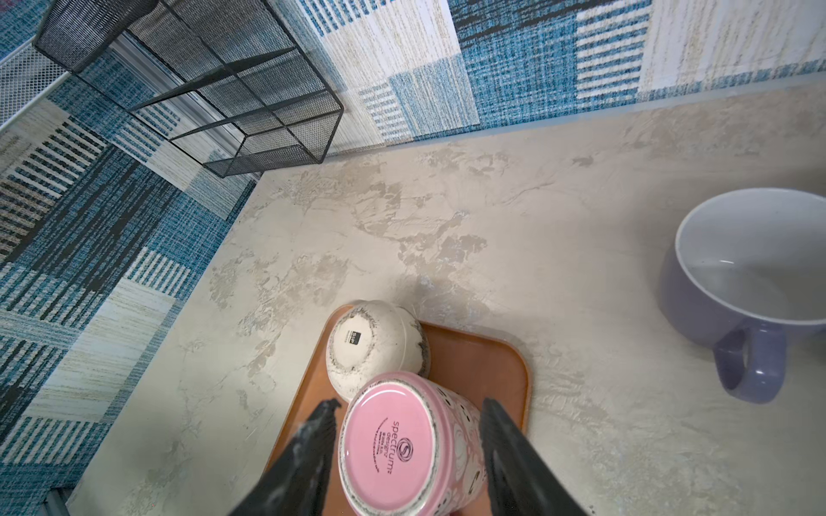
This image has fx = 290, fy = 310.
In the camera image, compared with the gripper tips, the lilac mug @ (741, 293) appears higher.
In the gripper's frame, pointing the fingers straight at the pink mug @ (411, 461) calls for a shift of 0.3 cm right and 10.0 cm down.
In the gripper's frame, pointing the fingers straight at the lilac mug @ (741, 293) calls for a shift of 27.3 cm right and 4.4 cm down.
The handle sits 21.3 cm from the gripper's fingertips.
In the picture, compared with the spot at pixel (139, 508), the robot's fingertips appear higher.
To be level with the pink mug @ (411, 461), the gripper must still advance 4.5 cm.
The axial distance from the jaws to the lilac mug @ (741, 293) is 13.2 cm.
